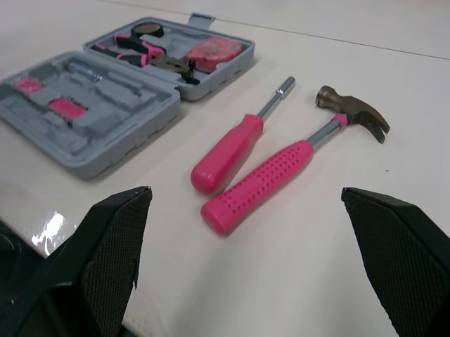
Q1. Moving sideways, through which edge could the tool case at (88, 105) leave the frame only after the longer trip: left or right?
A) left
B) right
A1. B) right

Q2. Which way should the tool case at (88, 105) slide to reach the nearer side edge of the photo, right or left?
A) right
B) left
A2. B) left

